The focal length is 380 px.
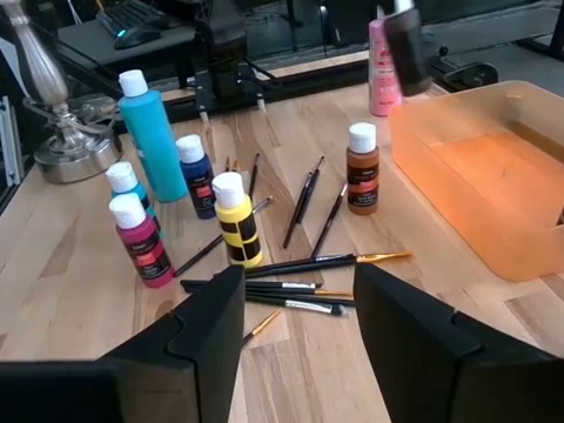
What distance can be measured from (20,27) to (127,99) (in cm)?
20.9

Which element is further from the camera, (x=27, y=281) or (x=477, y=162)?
(x=477, y=162)

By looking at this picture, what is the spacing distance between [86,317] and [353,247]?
273mm

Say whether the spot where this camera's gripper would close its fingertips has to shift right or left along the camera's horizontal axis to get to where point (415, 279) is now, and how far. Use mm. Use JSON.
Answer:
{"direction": "right", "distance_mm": 114}

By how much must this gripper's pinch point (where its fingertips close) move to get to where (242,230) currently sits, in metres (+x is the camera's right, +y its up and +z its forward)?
(-0.044, 0.001, 0.246)

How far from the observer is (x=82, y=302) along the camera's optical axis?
378 millimetres

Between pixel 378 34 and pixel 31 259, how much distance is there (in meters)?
0.541

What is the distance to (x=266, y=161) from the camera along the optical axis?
548 millimetres

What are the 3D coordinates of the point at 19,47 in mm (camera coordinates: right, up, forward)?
(-352, 220, 494)

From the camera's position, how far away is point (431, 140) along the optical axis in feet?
1.685

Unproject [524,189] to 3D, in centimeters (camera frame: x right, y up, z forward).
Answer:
(26.8, 2.4, 42.8)

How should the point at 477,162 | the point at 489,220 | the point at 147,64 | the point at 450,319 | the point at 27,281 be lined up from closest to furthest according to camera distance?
the point at 450,319
the point at 489,220
the point at 27,281
the point at 477,162
the point at 147,64

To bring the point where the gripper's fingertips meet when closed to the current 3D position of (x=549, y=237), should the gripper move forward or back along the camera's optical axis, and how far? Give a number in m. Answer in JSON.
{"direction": "forward", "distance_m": 0.183}

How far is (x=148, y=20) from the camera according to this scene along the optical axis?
104.0 centimetres

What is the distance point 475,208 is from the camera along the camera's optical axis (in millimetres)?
343

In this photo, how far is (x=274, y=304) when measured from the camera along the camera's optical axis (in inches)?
13.67

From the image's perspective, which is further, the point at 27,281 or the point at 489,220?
the point at 27,281

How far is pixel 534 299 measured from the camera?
1.046ft

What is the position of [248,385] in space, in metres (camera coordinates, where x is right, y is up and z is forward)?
(-0.026, -0.134, 0.290)

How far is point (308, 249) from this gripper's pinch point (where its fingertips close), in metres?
0.290

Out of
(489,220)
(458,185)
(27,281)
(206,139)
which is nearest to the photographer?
(489,220)

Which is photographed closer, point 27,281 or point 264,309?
point 264,309

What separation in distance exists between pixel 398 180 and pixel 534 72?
2.800 metres

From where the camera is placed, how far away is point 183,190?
500mm

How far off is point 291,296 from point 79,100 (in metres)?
0.567

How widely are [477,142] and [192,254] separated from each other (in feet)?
1.305

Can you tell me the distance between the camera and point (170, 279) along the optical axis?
38.7 centimetres
